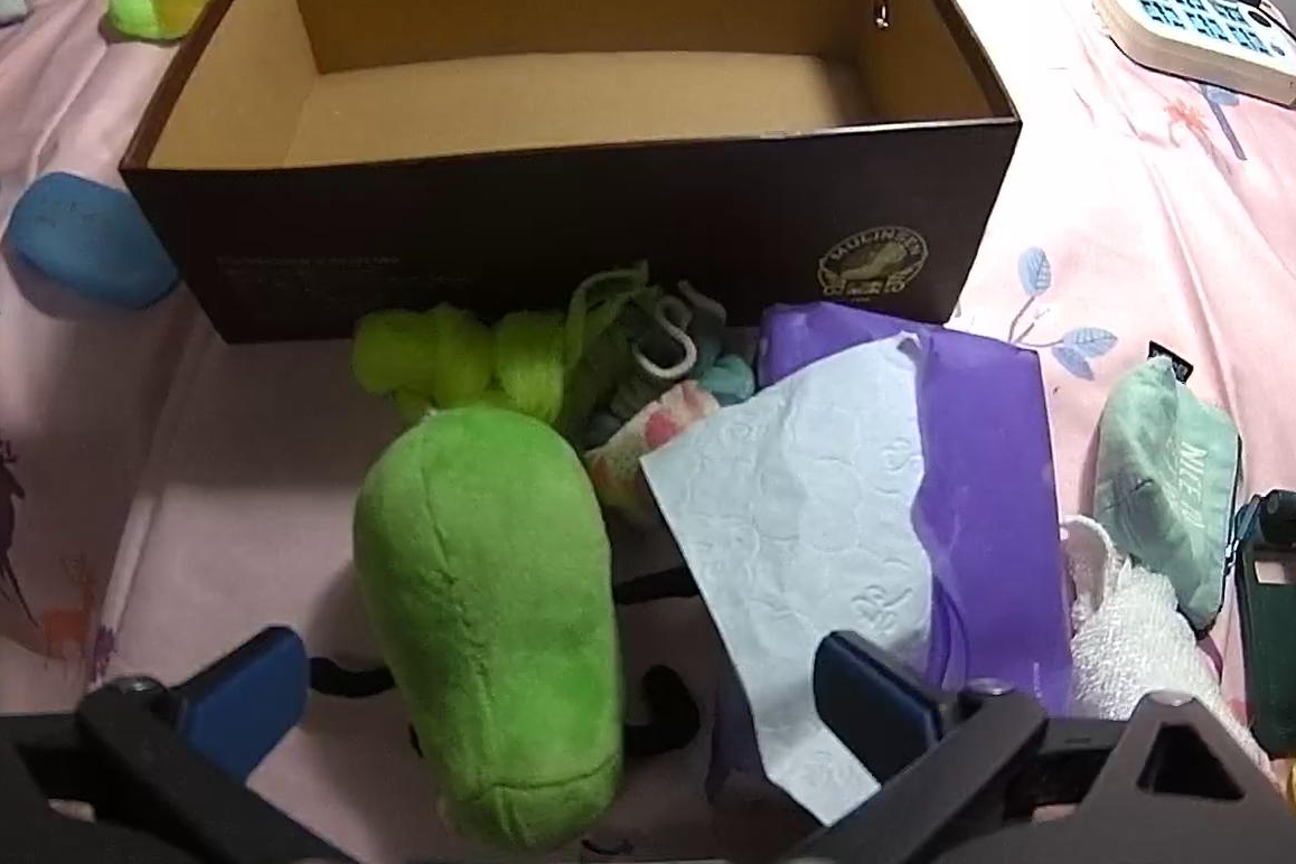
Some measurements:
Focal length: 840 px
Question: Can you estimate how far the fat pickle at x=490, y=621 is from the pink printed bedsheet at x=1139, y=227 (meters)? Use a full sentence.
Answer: Between the pink printed bedsheet at x=1139, y=227 and the fat pickle at x=490, y=621, the distance is 0.374 m.

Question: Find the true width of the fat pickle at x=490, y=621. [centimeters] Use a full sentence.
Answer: To grasp the fat pickle at x=490, y=621, the gripper must open about 6.8 cm.

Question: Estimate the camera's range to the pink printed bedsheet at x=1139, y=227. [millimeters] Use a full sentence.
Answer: Looking through the camera, the pink printed bedsheet at x=1139, y=227 is about 347 mm away.

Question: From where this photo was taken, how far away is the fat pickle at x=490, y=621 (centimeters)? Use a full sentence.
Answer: The estimated depth of the fat pickle at x=490, y=621 from the camera is 21.4 cm.

